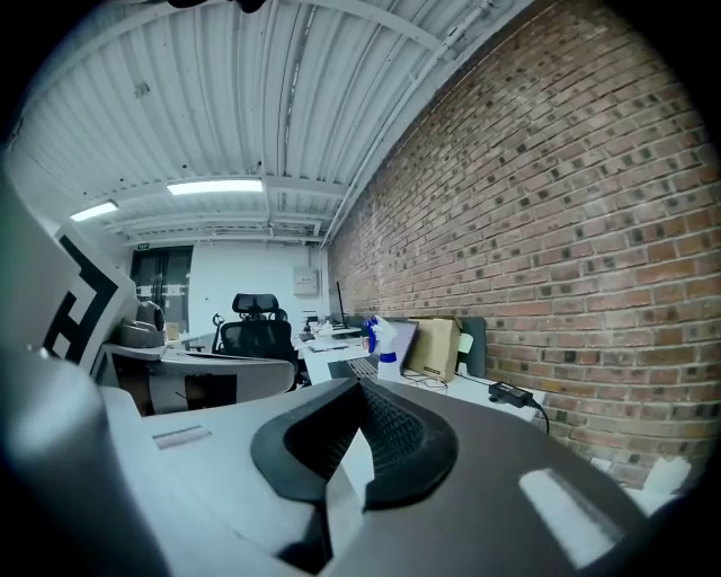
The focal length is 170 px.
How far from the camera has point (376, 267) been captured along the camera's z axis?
1574 mm

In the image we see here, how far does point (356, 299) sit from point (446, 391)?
1609 millimetres

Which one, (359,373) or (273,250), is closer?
(359,373)

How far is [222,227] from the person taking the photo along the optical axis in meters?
2.54

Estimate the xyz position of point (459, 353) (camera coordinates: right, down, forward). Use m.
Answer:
(0.404, 0.265, 0.626)

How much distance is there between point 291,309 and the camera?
321.3 centimetres

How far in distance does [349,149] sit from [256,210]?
179.2cm

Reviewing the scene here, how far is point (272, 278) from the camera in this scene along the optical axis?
315.7 centimetres

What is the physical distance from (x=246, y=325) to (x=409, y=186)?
151.4 cm

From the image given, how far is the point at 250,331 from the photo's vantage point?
1.03 m

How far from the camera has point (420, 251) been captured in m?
1.04

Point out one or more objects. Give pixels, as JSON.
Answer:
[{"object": "spray bottle", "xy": [383, 346]}]

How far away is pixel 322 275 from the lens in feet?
11.60

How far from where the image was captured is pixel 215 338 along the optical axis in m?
1.78

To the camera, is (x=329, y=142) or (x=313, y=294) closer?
(x=329, y=142)

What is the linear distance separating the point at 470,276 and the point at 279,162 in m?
2.25

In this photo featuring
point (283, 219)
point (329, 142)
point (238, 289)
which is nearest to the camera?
point (329, 142)

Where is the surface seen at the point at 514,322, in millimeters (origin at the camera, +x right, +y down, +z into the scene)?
(596, 130, 526)
